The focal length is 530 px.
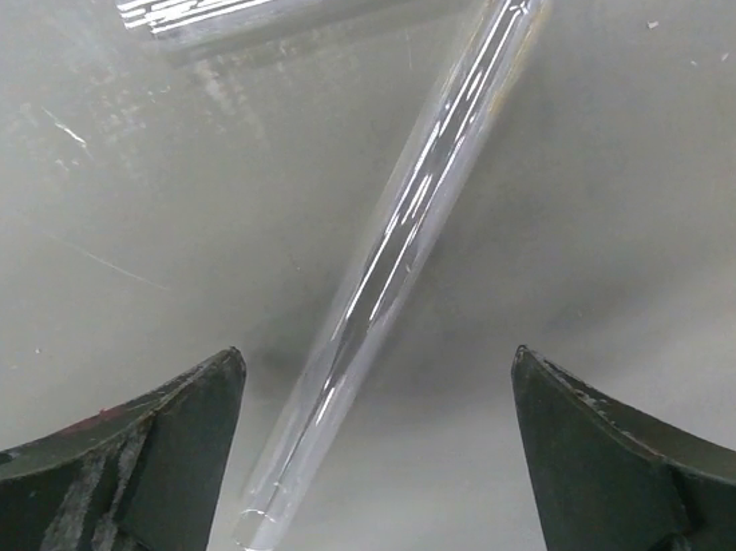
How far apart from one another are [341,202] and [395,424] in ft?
0.244

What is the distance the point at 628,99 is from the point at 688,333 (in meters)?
0.077

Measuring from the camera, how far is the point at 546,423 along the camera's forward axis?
117 millimetres

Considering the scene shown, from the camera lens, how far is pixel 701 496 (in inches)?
2.33

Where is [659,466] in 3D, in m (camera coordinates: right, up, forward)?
(0.041, -0.027, 0.070)

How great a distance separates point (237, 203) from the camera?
0.145 m

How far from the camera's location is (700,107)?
5.51 inches

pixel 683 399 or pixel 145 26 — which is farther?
pixel 683 399

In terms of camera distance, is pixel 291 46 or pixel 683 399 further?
pixel 683 399

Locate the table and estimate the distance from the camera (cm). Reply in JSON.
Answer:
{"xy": [659, 167], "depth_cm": 14.5}

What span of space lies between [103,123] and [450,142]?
0.090 m

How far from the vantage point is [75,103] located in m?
0.136

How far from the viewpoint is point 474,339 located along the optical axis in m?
0.161

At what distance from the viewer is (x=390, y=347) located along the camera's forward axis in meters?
0.161

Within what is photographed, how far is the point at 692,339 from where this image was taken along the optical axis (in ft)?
0.534

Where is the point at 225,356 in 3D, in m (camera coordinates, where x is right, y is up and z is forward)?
(-0.037, -0.021, 0.139)

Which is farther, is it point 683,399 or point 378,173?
point 683,399

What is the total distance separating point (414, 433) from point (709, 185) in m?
0.117
